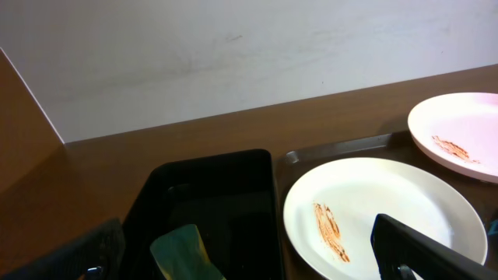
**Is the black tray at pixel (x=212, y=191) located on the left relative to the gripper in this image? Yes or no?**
yes

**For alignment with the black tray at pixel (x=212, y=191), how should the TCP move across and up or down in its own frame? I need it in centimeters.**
5.7 cm to the left, then 16.7 cm down

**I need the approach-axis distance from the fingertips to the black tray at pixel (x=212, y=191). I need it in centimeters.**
24.0 cm

